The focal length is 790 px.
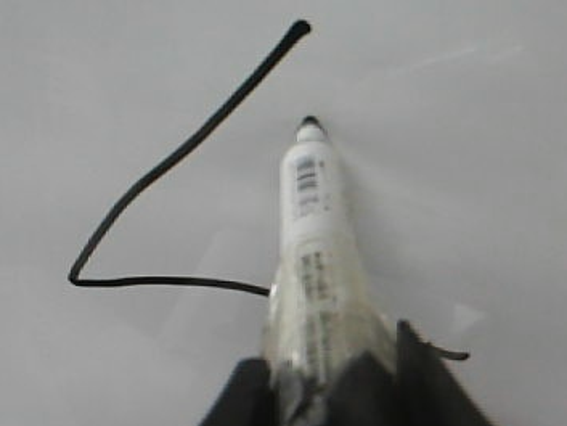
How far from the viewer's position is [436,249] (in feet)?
0.685

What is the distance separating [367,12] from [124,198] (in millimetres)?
92

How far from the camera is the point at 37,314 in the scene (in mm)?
276

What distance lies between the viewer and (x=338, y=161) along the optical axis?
0.664 ft

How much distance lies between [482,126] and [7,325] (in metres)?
0.184

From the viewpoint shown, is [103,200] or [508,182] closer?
[508,182]

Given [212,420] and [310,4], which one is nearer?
[212,420]

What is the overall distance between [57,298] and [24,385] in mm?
51

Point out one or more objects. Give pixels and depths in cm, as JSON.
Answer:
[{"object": "white marker", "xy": [312, 237], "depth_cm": 15.6}]

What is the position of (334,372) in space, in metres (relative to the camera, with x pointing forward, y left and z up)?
(0.106, -0.007, -0.021)

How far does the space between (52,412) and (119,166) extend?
120mm

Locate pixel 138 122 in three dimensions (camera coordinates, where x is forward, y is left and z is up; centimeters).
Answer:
(22.0, 4.0, 2.5)

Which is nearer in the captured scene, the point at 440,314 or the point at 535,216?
the point at 535,216

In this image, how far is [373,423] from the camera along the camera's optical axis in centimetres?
9.2

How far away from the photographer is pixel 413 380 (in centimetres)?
9.9

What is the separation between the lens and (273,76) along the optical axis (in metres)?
0.203

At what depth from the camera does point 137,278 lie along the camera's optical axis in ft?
0.818

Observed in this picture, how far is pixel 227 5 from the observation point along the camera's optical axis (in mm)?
197
